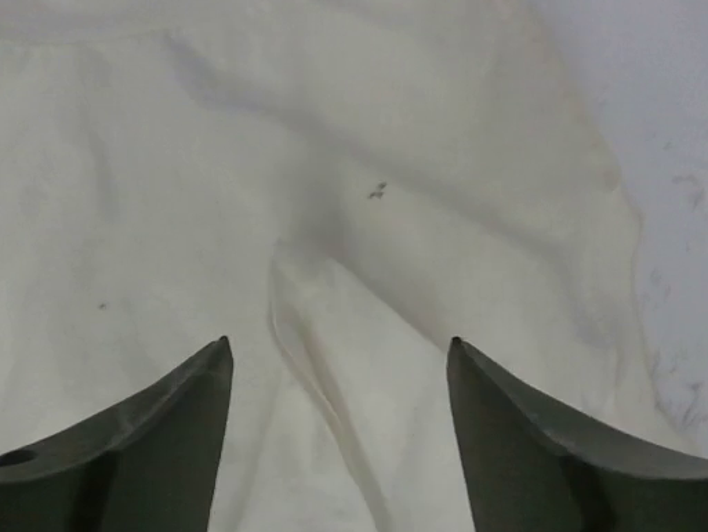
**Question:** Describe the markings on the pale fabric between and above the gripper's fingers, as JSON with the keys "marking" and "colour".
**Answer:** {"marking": "a few tiny specks", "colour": "dark"}

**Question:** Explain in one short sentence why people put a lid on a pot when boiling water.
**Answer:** A lid traps heat and steam, so the water boils faster.

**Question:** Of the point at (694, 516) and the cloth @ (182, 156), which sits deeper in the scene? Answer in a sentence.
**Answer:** Seen from the camera, of the point at (694, 516) and the cloth @ (182, 156) the further one is the cloth @ (182, 156).

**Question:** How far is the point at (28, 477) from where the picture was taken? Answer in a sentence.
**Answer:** From the viewpoint of this photo, the point at (28, 477) is 6 cm away.

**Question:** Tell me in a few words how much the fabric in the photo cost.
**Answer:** Can't tell from the photo.

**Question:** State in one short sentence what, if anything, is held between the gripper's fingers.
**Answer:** The gripper doesn't appear to be holding anything, as its fingers are open above the pale fabric.

